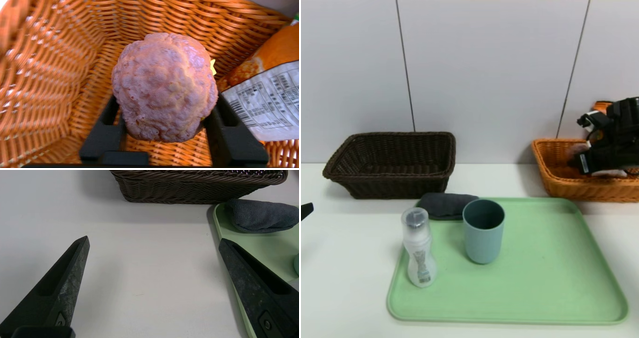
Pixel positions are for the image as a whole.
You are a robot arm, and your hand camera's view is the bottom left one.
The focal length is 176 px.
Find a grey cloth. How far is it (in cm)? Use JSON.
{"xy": [262, 215], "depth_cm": 29.8}
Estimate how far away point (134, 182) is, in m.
0.257
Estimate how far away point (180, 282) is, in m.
0.273
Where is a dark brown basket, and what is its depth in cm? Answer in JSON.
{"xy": [191, 185], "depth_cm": 28.0}
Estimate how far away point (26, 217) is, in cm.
30.0
